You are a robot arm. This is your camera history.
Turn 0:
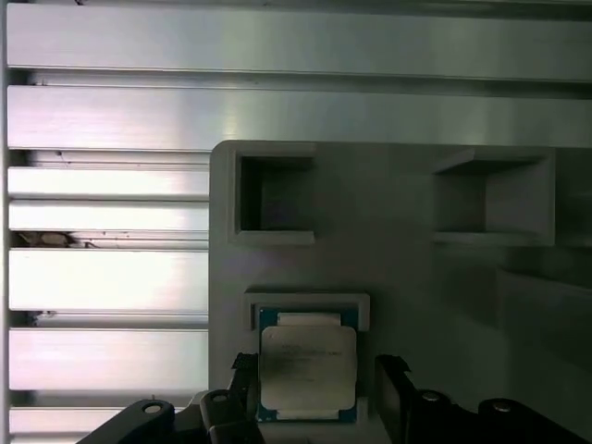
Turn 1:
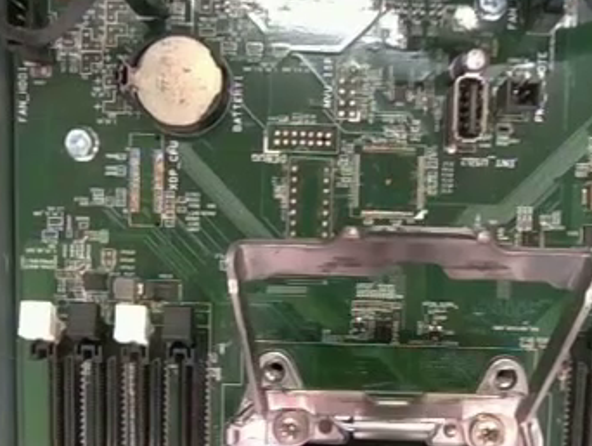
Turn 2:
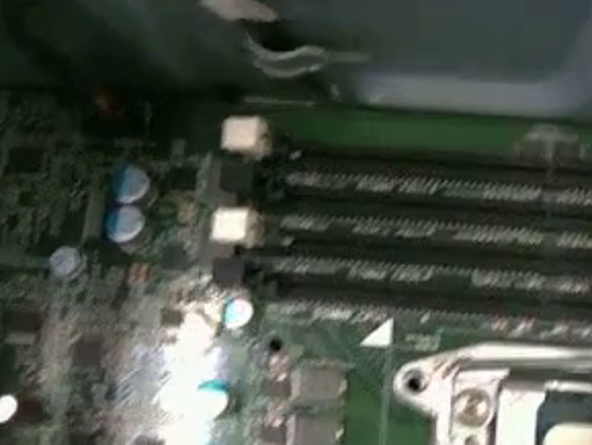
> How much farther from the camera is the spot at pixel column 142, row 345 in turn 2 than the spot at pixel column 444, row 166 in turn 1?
28 millimetres.
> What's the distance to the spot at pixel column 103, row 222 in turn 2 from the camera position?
200 millimetres.
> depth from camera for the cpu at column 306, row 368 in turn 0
162 millimetres.
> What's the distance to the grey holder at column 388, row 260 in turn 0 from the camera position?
177 millimetres.
